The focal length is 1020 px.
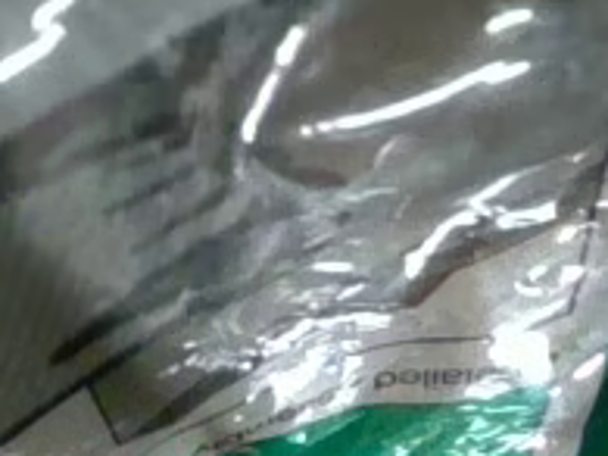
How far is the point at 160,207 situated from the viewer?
78 millimetres

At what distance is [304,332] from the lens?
91 mm

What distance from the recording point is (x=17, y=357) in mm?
82

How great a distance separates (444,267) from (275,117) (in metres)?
0.020

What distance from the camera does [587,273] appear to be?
9.1 cm

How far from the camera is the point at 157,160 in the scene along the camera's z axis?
0.075 metres

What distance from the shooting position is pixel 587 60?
8.4cm

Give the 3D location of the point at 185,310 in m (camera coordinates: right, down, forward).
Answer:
(-0.010, 0.007, 0.085)

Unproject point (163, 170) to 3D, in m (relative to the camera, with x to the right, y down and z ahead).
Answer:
(-0.011, -0.004, 0.076)

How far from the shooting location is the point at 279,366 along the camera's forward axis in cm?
9.2

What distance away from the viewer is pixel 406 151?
8.4cm

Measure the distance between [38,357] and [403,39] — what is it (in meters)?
0.039

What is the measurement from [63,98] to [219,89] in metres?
0.011

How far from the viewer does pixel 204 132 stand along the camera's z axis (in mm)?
76

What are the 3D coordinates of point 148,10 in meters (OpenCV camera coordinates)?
(-0.011, -0.015, 0.069)

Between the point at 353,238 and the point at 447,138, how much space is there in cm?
1.2
